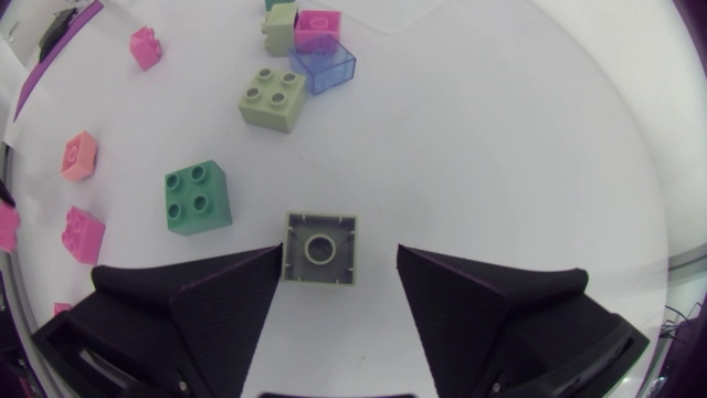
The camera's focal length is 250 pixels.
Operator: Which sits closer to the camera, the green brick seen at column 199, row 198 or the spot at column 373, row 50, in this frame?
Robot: the green brick seen at column 199, row 198
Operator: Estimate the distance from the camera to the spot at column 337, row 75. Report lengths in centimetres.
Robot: approx. 14.6cm
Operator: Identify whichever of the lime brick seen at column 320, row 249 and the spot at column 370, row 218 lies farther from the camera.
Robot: the spot at column 370, row 218
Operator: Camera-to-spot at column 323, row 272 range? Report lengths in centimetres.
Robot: approx. 10.3cm
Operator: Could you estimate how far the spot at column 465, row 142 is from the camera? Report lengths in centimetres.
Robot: approx. 15.3cm
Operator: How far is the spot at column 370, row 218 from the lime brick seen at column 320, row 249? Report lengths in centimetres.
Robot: approx. 3.6cm
